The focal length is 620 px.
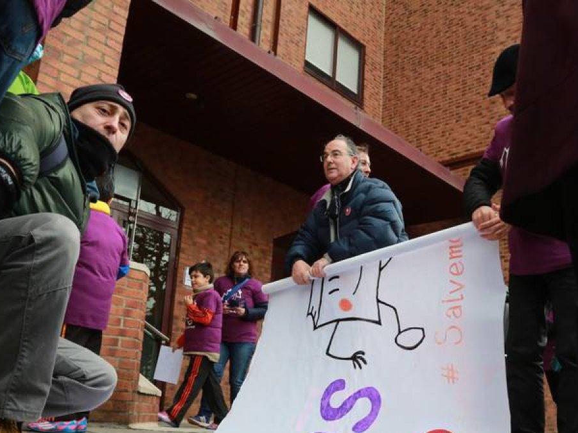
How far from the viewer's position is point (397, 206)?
4027 millimetres

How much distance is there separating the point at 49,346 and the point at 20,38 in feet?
3.10

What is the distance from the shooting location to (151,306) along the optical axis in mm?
9211

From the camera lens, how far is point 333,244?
380 cm

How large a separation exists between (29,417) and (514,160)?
4.86 feet

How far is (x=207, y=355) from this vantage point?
21.6ft

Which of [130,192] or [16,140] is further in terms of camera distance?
[130,192]

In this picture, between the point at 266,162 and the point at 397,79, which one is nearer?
the point at 266,162

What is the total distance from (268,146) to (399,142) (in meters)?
2.10

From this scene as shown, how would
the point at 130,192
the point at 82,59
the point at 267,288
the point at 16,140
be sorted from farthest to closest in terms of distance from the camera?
the point at 130,192
the point at 82,59
the point at 267,288
the point at 16,140

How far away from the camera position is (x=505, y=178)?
1485 mm

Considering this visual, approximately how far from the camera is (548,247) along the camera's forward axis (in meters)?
2.70

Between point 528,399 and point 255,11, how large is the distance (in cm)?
956

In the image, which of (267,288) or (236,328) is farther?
(236,328)

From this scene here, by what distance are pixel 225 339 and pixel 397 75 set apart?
9289 millimetres

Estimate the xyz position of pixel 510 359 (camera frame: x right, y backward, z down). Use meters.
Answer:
(0.97, -2.75, 0.63)

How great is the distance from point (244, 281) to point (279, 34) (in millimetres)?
5879

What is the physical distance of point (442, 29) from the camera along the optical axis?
14.1 metres

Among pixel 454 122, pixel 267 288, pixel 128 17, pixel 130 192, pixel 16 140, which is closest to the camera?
pixel 16 140

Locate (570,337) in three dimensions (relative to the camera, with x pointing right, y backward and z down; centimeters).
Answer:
(115, -258, 50)

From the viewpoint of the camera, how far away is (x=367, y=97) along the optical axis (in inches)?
552

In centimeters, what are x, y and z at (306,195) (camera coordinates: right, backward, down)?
(34, -1215, -40)

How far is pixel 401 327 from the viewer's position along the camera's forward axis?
125 inches
